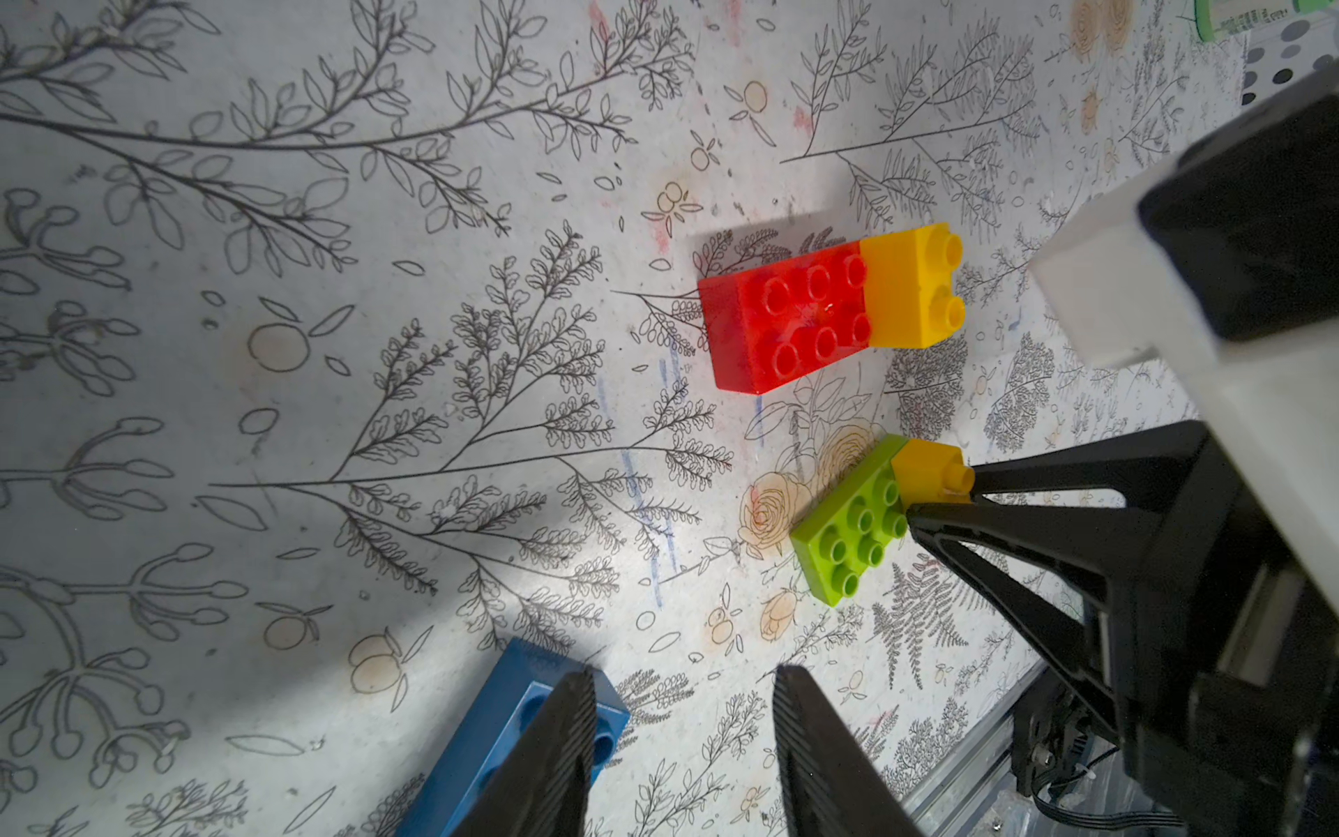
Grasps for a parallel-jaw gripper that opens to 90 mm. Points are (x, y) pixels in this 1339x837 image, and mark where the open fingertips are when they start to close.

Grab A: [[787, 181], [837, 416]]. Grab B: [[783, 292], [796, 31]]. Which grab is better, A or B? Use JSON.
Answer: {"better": "A", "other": "finger_hits_object"}

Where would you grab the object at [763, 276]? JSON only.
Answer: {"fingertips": [[799, 211], [822, 397]]}

